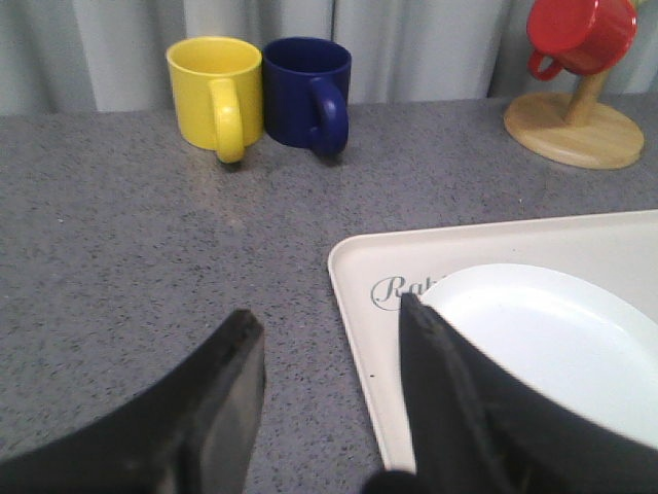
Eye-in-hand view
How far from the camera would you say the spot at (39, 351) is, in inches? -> Approx. 12.7 inches.
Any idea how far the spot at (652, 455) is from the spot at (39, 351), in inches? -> Approx. 13.7 inches.
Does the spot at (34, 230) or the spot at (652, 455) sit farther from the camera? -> The spot at (34, 230).
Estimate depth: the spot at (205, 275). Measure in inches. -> Approx. 15.0 inches.
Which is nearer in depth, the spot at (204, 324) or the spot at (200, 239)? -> The spot at (204, 324).
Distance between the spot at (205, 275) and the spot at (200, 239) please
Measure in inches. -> Approx. 1.6 inches.
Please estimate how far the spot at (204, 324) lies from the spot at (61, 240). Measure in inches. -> Approx. 5.8 inches.
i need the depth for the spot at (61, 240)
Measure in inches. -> Approx. 15.8 inches.
